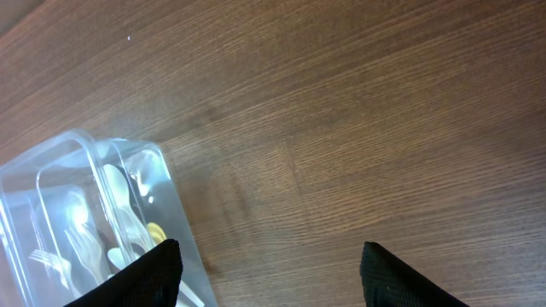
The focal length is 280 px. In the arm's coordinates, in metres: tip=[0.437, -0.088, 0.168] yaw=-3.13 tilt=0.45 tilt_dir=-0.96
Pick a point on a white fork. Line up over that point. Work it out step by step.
White fork: at (44, 257)
Spot straight below the gripper: (319, 177)
Error right in the image ≈ -0.380 m
Error up in the image ≈ -0.131 m
Image right, in the arm's axes = (cos(yaw), sin(yaw)) = (cos(-3.13), sin(-3.13)) = (-1.000, -0.012)
Image up, in the arm's axes = (-sin(yaw), cos(yaw)) = (0.012, -1.000)
Move = error right × image right + error up × image up = -0.380 × (-1.000, -0.012) + (-0.131) × (0.012, -1.000) = (0.378, 0.136) m
Target = tip + move = (0.437, -0.088) + (0.378, 0.136) = (0.815, 0.048) m
Distance to move = √(0.378² + 0.136²) = 0.402 m
Already lined up (within 0.02 m)? 0.402 ≥ 0.02, so no
